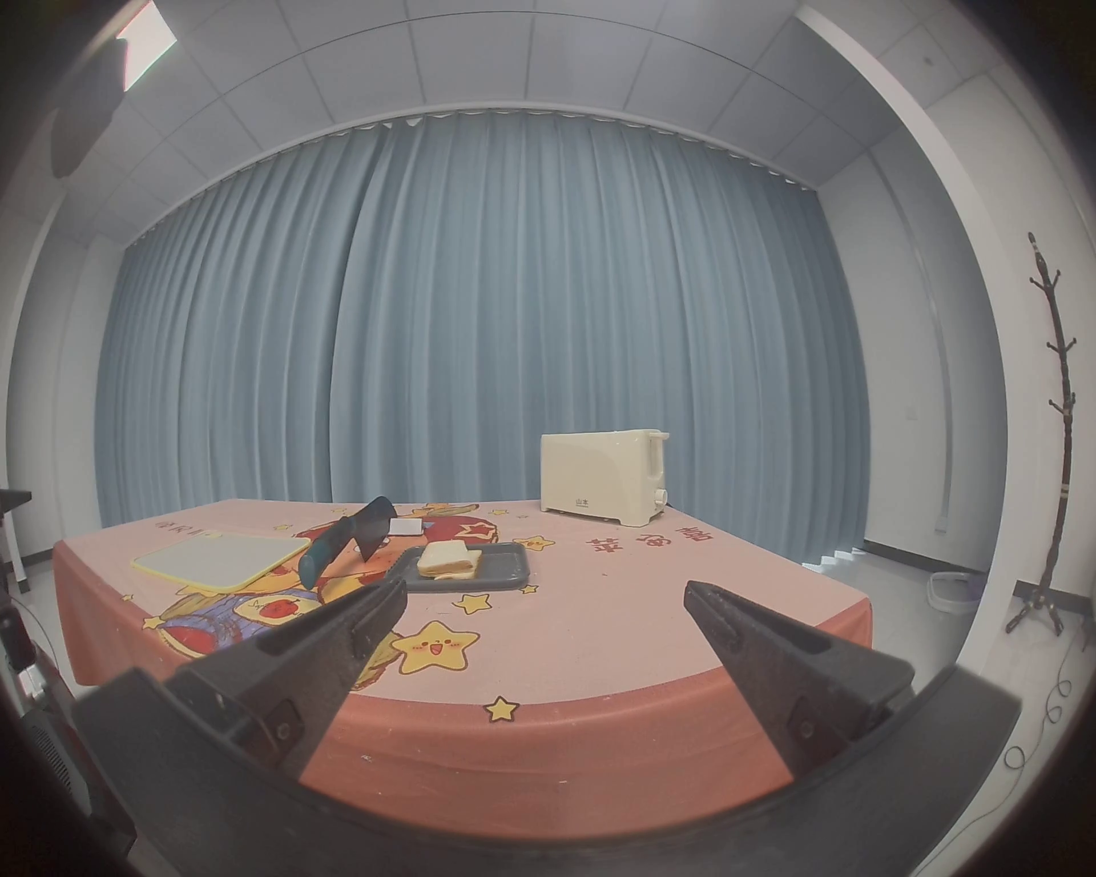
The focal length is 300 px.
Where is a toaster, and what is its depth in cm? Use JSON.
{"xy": [604, 476], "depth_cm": 49.7}
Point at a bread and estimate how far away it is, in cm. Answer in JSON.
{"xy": [446, 556], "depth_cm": 29.5}
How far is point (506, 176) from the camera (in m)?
1.175
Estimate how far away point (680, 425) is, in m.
1.231
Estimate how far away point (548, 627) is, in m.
0.219
